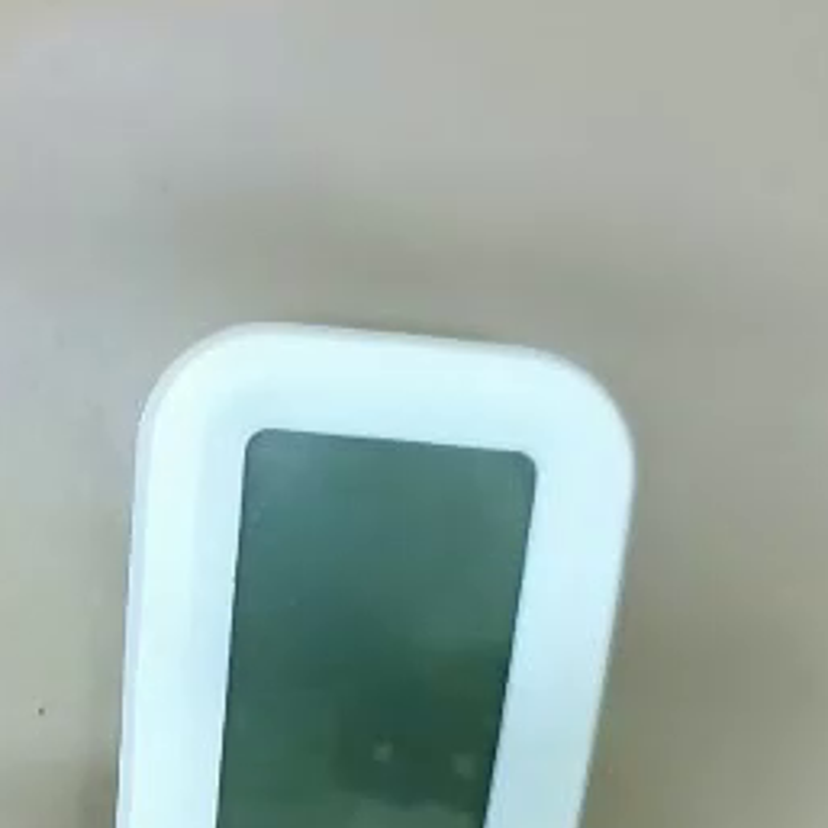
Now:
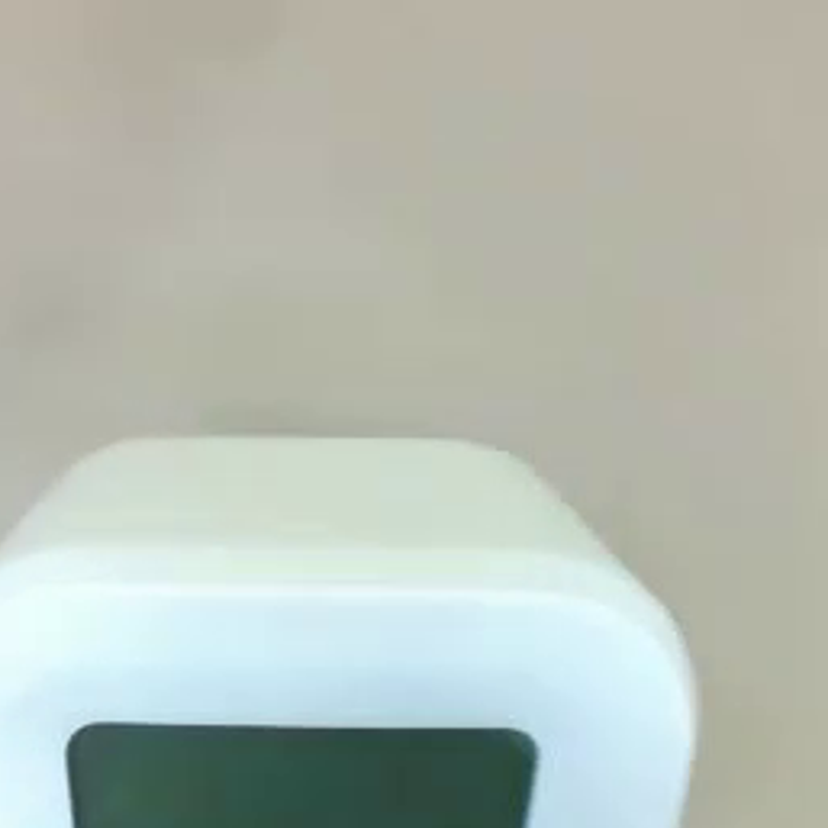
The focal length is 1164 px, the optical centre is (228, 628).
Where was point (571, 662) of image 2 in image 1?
moved
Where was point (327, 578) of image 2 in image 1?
moved
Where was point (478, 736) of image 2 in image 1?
moved
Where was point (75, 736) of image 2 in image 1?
moved
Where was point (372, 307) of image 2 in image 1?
out of view
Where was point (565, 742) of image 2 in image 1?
moved
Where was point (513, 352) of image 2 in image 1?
out of view
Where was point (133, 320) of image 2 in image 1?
out of view
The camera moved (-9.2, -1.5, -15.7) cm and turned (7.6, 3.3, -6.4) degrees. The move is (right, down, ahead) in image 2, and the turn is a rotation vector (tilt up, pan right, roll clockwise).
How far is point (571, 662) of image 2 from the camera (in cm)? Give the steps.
Match in image 1: it moved, so can't triangulate
Estimated depth ≈ 8.7 cm
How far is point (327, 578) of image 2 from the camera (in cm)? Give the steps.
Match in image 1: it moved, so can't triangulate
Estimated depth ≈ 8.7 cm
